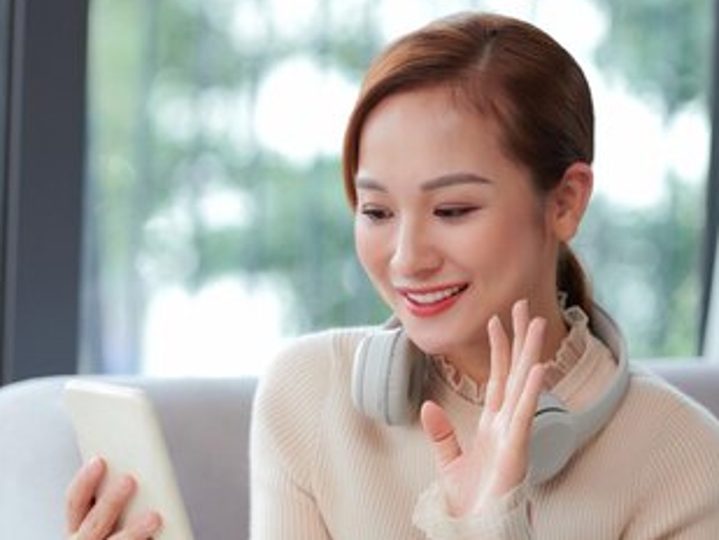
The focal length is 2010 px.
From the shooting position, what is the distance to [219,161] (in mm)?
4015

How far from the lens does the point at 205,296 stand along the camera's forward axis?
4.06 metres

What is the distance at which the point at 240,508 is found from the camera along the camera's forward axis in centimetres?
211

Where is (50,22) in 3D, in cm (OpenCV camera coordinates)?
(-39, -31, 251)

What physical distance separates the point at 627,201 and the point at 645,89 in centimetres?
26

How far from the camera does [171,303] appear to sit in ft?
13.0

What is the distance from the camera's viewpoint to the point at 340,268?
13.6 ft

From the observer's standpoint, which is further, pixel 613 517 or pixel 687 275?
pixel 687 275

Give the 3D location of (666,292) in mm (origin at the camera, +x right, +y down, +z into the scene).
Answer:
(680, 49, 4488)

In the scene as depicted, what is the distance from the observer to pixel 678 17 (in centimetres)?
439

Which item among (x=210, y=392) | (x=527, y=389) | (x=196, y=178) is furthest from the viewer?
(x=196, y=178)

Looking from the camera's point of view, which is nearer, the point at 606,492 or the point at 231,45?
the point at 606,492

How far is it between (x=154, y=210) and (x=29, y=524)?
2045 mm

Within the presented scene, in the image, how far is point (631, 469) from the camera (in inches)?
69.0

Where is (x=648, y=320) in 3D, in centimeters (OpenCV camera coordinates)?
(64, 11, 450)

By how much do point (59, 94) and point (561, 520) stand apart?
1047 millimetres

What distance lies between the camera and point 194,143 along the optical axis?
13.1ft

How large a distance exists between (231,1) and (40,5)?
1.55 meters

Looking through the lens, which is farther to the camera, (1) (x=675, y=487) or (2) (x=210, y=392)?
(2) (x=210, y=392)

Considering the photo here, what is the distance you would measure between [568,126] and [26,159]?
98 centimetres

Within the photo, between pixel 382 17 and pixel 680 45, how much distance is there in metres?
0.68

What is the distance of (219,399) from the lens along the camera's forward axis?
2127mm

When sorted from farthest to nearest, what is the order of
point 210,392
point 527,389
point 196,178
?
point 196,178
point 210,392
point 527,389
